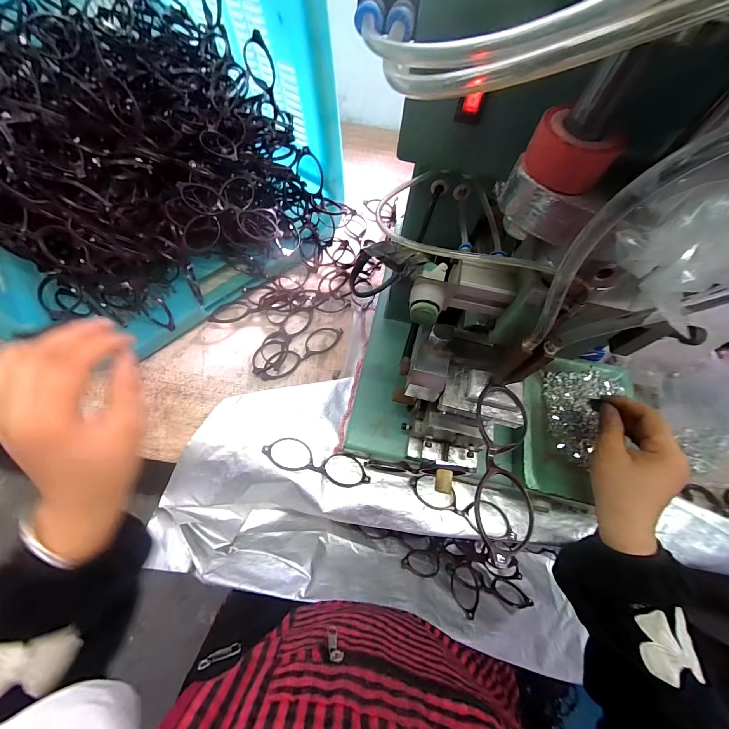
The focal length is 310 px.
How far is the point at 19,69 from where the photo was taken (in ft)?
1.28

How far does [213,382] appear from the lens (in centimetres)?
50.2

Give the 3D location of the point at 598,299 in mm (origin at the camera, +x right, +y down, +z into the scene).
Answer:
(139, -38, 184)

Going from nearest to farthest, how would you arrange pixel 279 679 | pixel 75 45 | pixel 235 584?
pixel 279 679, pixel 235 584, pixel 75 45

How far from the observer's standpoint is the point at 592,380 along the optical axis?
0.54 m

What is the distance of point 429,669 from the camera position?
26.4cm

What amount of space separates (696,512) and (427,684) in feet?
1.34

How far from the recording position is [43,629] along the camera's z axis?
232mm

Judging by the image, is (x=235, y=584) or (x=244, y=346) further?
(x=244, y=346)

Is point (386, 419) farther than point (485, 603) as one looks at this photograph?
No

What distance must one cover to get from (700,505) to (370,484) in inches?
15.93

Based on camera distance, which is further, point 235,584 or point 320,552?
point 320,552

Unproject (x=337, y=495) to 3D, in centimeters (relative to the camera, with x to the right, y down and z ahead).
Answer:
(-3.6, 17.8, 42.3)

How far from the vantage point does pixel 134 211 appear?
1.557 ft

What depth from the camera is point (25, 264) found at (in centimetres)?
47.2

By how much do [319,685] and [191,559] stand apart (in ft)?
0.89

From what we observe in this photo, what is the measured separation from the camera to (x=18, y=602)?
22.8 centimetres

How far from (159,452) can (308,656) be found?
347 millimetres

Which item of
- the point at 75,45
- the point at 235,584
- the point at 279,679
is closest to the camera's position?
the point at 279,679

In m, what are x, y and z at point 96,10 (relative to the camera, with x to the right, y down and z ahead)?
(-0.365, -0.483, 0.425)

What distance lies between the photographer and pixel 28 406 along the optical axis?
0.678 feet

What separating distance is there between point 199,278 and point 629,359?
0.93 m

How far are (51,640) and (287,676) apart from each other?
0.18 metres
